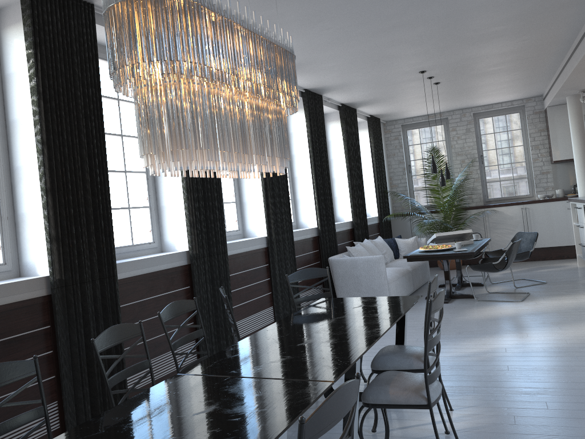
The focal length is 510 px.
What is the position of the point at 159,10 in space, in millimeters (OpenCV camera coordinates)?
(-504, -715, 1914)

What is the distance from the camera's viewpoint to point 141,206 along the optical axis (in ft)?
16.1

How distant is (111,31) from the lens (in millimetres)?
1967

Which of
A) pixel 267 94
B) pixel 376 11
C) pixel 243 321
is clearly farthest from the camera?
pixel 243 321

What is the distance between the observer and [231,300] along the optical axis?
5.38m

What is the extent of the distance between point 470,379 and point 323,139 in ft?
15.7

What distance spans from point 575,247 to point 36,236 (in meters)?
9.57

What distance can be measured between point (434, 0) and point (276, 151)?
304 centimetres

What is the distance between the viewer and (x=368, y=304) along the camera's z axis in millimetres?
3928

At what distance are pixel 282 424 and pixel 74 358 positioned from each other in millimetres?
2305

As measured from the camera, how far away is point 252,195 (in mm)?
6398

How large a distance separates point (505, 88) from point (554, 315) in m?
4.99

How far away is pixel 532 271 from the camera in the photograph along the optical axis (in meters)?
8.81

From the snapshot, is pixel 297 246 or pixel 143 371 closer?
pixel 143 371

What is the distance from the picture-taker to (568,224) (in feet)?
32.0

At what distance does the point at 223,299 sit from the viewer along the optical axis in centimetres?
375

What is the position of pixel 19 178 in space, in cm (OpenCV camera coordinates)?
(-200, -15, 370)

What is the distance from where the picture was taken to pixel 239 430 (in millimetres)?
1849

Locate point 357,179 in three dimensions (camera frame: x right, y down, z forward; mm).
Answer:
(1208, -369, 9345)

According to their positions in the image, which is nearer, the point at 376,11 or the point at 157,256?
the point at 157,256

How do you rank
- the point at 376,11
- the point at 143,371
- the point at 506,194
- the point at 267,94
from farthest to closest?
the point at 506,194 > the point at 376,11 > the point at 143,371 > the point at 267,94

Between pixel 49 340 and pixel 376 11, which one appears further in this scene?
pixel 376 11

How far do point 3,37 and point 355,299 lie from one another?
3.37m
